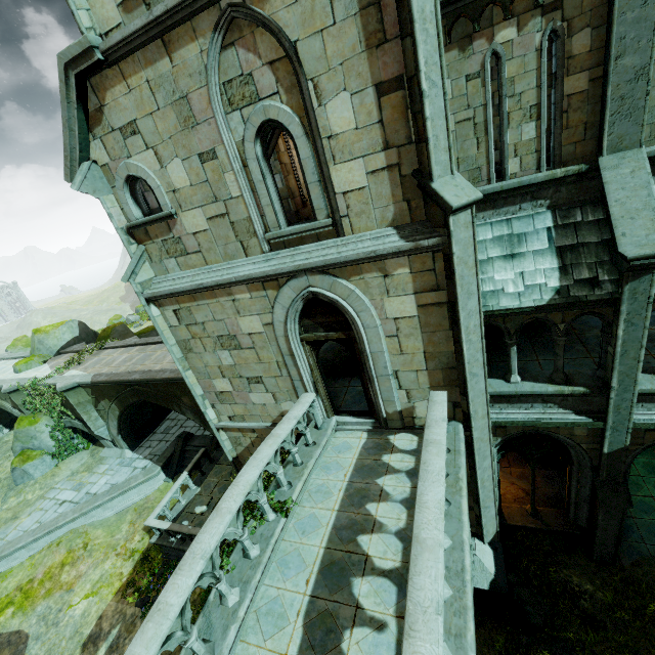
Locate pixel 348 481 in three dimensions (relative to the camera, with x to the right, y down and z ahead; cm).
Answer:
(45, 327, 695)

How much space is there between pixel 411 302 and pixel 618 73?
212 inches

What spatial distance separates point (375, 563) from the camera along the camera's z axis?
17.2 ft

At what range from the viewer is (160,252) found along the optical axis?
8016 mm

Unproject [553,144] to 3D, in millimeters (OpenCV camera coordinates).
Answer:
(4729, -3828, 6863)

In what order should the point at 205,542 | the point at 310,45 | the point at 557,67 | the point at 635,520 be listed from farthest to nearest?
1. the point at 635,520
2. the point at 557,67
3. the point at 310,45
4. the point at 205,542

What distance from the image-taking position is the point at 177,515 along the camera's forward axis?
536 inches

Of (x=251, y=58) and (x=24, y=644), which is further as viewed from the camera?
(x=24, y=644)

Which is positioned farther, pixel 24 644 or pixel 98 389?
pixel 98 389

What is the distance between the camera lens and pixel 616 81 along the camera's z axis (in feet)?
19.3

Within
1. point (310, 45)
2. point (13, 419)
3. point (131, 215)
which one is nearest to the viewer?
point (310, 45)

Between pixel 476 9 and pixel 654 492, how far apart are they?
14715mm

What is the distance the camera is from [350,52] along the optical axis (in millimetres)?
5016

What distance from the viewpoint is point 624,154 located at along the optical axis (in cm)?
630

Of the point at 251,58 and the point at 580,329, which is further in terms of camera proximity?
the point at 580,329

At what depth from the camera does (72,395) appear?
1667cm

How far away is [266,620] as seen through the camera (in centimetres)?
493

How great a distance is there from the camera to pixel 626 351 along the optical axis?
22.4 ft

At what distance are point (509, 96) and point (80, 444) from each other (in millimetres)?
25650

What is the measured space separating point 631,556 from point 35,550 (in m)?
23.1

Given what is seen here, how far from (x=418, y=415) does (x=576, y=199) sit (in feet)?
19.2

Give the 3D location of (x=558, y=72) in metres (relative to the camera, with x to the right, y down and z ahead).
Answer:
(4.38, -4.85, 6.21)

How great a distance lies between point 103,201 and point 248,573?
823 cm
